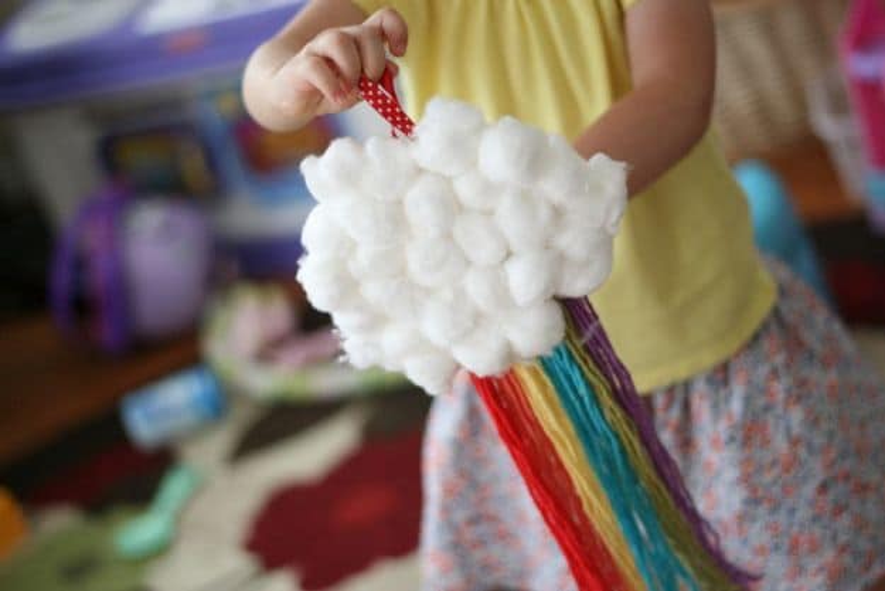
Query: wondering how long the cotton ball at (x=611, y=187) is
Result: 0.045 metres
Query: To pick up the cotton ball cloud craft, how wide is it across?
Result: 0.190 metres
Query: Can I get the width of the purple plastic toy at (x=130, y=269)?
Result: 0.188 metres
